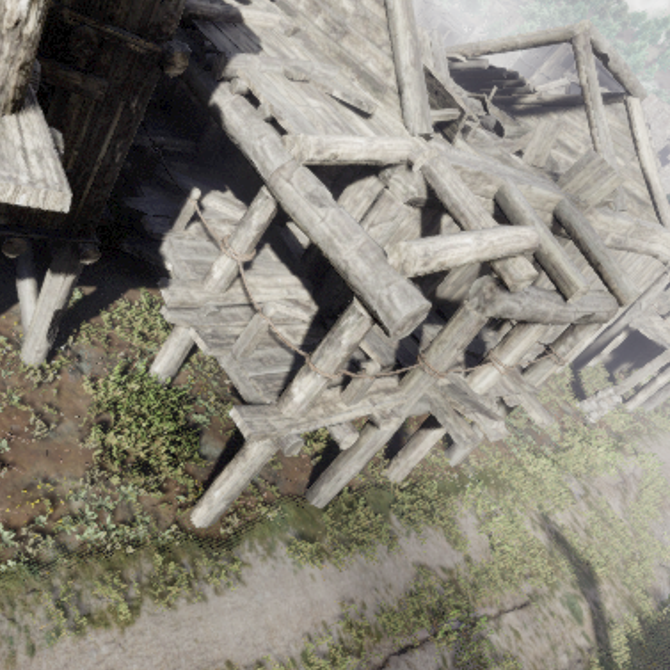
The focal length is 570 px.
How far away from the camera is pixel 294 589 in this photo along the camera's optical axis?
8.65 m

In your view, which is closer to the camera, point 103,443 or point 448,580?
point 103,443

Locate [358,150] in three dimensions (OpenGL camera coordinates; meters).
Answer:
(0.29, 2.68, -8.29)

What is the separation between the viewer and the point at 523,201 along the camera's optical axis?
10.5 meters

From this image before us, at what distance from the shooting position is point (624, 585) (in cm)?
1454

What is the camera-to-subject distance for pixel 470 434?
9.65 m

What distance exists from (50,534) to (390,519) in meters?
6.23

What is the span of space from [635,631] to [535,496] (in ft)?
10.5

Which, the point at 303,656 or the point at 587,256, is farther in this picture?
the point at 587,256

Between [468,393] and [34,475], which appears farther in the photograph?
[468,393]

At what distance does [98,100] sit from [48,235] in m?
1.98

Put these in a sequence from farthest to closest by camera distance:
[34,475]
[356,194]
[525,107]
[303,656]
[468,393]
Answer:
[525,107]
[468,393]
[356,194]
[303,656]
[34,475]

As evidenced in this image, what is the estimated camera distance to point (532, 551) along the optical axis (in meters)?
12.9

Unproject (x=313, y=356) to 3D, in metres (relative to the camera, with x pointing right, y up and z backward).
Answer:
(-0.31, -0.27, -7.29)

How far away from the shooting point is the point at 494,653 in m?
10.4

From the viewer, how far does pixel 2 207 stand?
625 centimetres

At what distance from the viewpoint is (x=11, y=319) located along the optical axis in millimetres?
9043

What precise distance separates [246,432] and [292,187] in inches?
130

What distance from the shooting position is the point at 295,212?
751 cm

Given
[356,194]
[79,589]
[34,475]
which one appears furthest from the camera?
[356,194]

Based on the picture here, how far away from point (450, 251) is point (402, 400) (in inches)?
111

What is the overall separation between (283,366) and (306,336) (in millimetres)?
1095

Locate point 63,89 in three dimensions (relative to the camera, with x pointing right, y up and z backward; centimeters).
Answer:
(-299, 270, -583)
